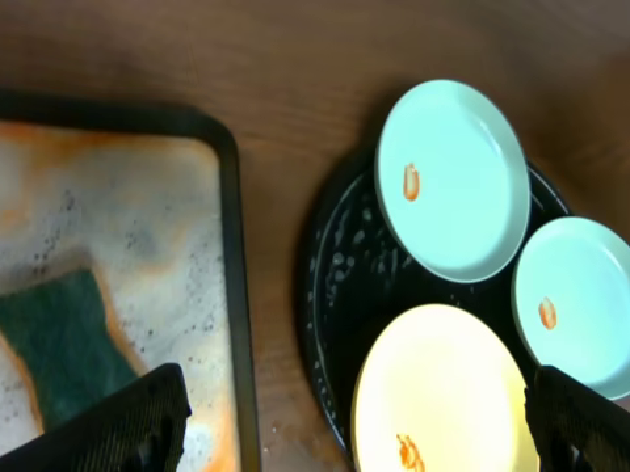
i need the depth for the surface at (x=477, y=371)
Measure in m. 0.354 m.
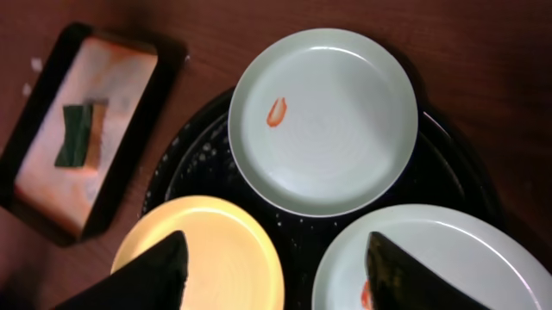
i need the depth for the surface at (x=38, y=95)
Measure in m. 0.394 m.
